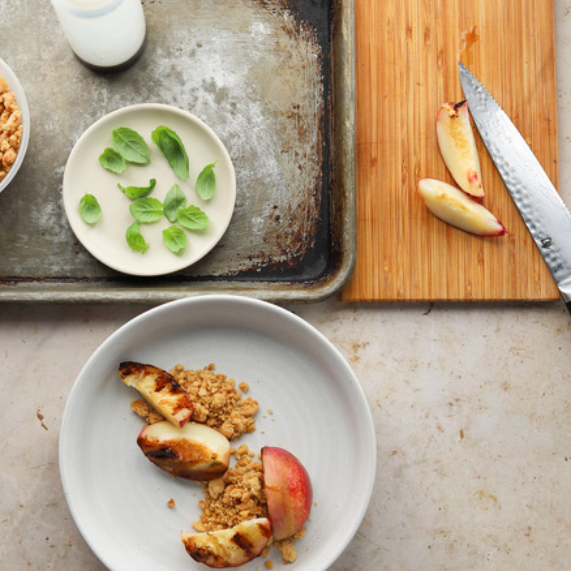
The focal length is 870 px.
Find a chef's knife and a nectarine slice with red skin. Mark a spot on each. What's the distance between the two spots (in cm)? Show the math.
Chef's knife: pixel (557, 250), depth ~ 59.1 cm
Nectarine slice with red skin: pixel (459, 147), depth ~ 58.7 cm
Difference in the image plane ~ 9.7 cm
Depth difference = 59.1 - 58.7 = 0.4 cm
Total distance = sqrt(difference in the image plane**2 + depth difference**2) = sqrt(9.7**2 + 0.4**2) = 9.7 cm
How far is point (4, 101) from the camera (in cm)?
56.6
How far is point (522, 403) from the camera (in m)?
0.60
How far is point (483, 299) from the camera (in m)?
0.59
